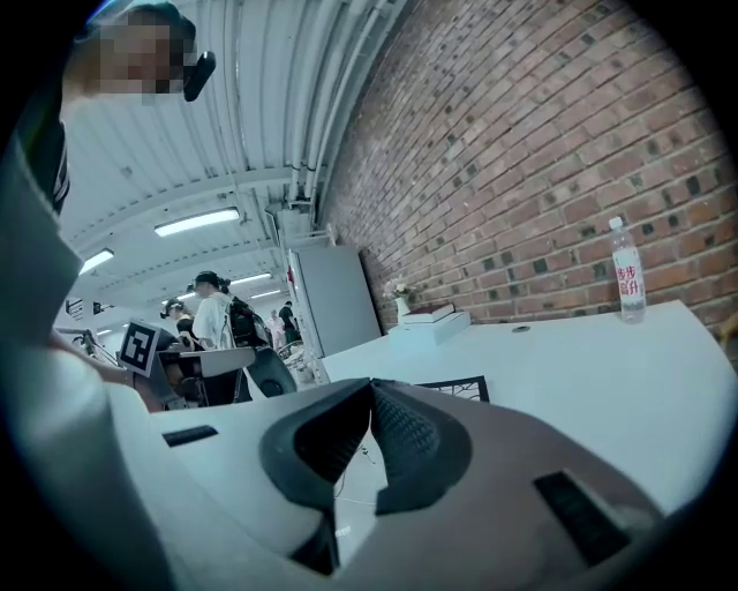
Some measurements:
Input: How far away from the viewer does point [249, 261] sit? In m, please.
Output: 3.48 m
Input: Point [324, 212]: how much farther than point [452, 251]? In m, please.
Output: 1.66 m
Input: I'm trying to figure out if point [383, 135] or point [266, 293] is closer to the camera. Which?
Output: point [383, 135]
Input: Can you see whether point [302, 227] or point [218, 192] is farther from the camera?
Output: point [302, 227]
